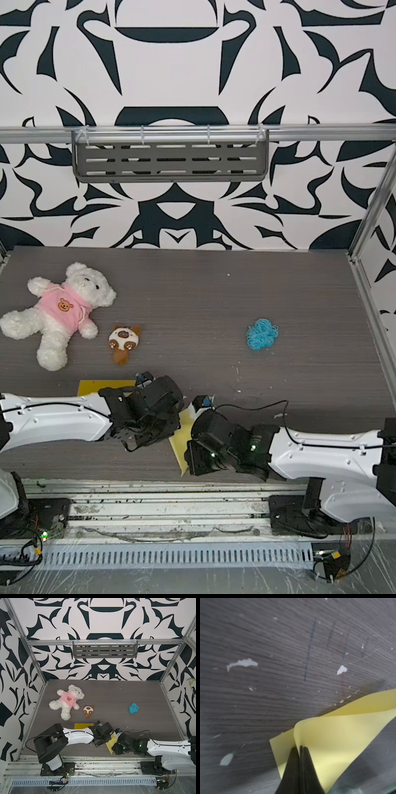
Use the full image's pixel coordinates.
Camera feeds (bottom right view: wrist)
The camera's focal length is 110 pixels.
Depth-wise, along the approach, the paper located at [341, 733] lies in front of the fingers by 2 centimeters.
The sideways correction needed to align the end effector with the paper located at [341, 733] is 5 centimeters right.
